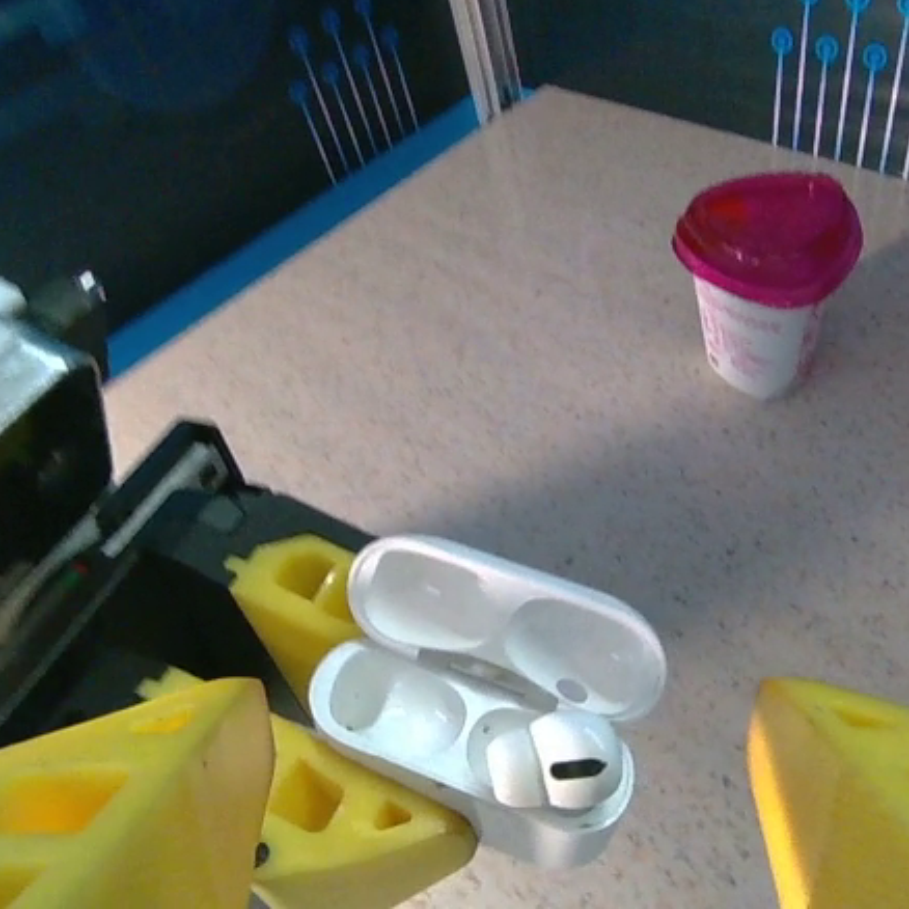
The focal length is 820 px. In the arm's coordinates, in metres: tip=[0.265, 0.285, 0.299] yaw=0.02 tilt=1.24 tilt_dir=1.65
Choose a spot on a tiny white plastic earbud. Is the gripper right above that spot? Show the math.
Tiny white plastic earbud: pixel (561, 762)
Where the gripper would land: (572, 865)
Offset right in the picture: about 0.001 m
Offset up in the picture: about 0.011 m
Picture right, in the arm's axes = (cos(yaw), sin(yaw)) = (cos(0.02), sin(0.02)) = (1.000, 0.020)
Picture up, in the arm's axes = (-sin(yaw), cos(yaw)) = (-0.020, 1.000)
Move = offset right * picture right + offset up * picture up = 0.001 * (1.000, 0.020) + 0.011 * (-0.020, 1.000) = (0.001, 0.011) m
Goal = tip + move = (0.265, 0.285) + (0.001, 0.011) = (0.266, 0.296) m
Length of the move = sqrt(0.001^2 + 0.011^2) = 0.011 m
Lined up (within 0.02 m)? 0.011 < 0.02, so yes
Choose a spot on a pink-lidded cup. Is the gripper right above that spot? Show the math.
Pink-lidded cup: pixel (768, 243)
Where the gripper would land: (572, 865)
Offset right in the picture: about 0.108 m
Offset up in the picture: about 0.319 m
Picture right, in the arm's axes = (cos(yaw), sin(yaw)) = (cos(0.02), sin(0.02)) = (1.000, 0.020)
Picture up, in the arm's axes = (-sin(yaw), cos(yaw)) = (-0.020, 1.000)
Move = offset right * picture right + offset up * picture up = 0.108 * (1.000, 0.020) + 0.319 * (-0.020, 1.000) = (0.102, 0.321) m
Goal = tip + move = (0.265, 0.285) + (0.102, 0.321) = (0.367, 0.606) m
Length of the move = sqrt(0.102^2 + 0.321^2) = 0.337 m
Lined up (within 0.02 m)? 0.337 >= 0.02, so no
